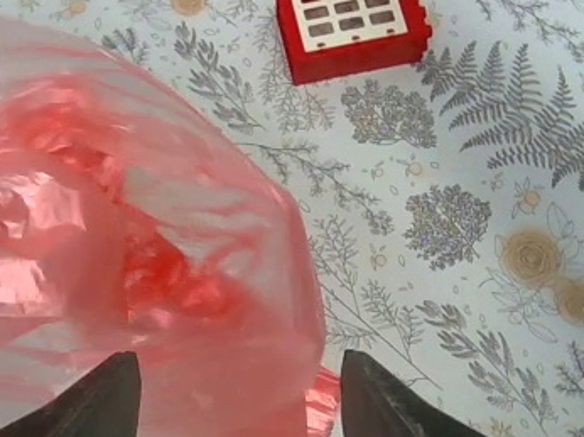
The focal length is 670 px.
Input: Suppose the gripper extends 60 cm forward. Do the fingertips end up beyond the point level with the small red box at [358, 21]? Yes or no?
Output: Yes.
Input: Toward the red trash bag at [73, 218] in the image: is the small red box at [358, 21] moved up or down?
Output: Down.
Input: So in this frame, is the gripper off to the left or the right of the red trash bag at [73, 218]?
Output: Right.
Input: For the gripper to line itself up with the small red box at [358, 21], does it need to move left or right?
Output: Right.
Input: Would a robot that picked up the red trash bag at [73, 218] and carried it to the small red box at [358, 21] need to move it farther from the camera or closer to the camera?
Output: Farther.
